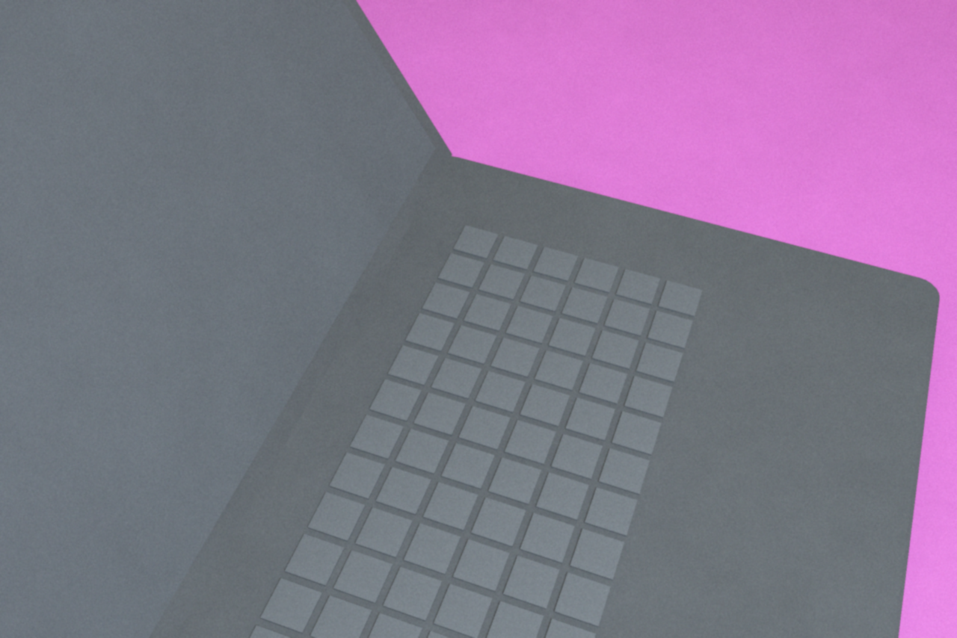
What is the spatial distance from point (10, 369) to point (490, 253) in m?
0.224

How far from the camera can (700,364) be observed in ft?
1.537

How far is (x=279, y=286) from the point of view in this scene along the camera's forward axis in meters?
0.443

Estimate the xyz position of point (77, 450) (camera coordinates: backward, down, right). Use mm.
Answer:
(-361, 42, -129)

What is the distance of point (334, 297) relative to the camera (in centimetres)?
46.9

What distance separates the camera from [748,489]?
1.409 ft

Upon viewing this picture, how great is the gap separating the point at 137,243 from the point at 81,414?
0.208ft

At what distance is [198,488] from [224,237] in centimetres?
9.4

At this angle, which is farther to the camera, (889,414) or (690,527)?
(889,414)

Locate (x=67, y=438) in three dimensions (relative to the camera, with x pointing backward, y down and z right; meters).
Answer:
(-0.359, 0.038, -0.131)

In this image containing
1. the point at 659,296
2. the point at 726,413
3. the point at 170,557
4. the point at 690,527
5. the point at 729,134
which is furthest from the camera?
the point at 729,134

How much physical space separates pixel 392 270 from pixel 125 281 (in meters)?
0.141

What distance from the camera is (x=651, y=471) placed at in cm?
43.4

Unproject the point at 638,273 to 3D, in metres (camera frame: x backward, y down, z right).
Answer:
(-0.500, -0.020, 0.071)

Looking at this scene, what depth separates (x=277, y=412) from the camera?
0.435 m

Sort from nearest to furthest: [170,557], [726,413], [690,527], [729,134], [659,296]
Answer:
1. [170,557]
2. [690,527]
3. [726,413]
4. [659,296]
5. [729,134]

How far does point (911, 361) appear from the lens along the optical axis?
472mm

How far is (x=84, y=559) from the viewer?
14.14 inches

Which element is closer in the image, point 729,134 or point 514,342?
point 514,342

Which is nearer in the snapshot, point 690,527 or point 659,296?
point 690,527

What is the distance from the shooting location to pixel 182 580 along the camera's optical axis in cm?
39.0

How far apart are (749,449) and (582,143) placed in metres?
0.202

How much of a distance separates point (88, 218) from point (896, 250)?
1.192 ft
